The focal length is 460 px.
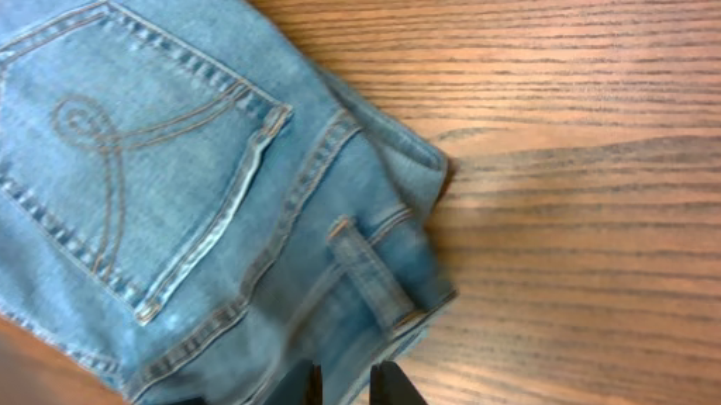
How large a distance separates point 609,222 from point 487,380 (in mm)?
96

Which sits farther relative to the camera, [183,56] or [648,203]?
[183,56]

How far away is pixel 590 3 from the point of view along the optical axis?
0.198 m

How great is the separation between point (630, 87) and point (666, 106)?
1.6 cm

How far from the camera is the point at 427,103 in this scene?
225 millimetres

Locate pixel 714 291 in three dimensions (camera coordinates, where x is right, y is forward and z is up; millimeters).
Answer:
(147, 193, -37)

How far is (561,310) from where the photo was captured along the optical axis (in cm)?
21.4

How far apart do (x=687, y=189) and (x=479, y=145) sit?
0.086 meters

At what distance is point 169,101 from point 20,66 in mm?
114

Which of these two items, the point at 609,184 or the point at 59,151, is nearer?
the point at 609,184

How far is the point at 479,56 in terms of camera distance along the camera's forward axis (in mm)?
215

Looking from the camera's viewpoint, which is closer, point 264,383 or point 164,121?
point 264,383

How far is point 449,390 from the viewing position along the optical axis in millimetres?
236

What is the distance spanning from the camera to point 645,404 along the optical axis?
206 millimetres

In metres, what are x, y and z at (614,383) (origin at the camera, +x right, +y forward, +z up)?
(0.116, 0.209, -0.083)

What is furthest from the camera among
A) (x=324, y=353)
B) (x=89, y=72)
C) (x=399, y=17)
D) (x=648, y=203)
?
(x=89, y=72)

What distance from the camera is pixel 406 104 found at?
0.750 ft

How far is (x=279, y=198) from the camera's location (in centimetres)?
21.5

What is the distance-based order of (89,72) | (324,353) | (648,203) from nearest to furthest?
1. (324,353)
2. (648,203)
3. (89,72)

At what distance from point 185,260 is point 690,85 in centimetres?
24.3

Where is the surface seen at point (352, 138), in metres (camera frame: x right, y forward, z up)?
(-0.004, 0.204, 0.028)

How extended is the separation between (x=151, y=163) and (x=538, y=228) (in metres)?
0.202

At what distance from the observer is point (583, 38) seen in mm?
200
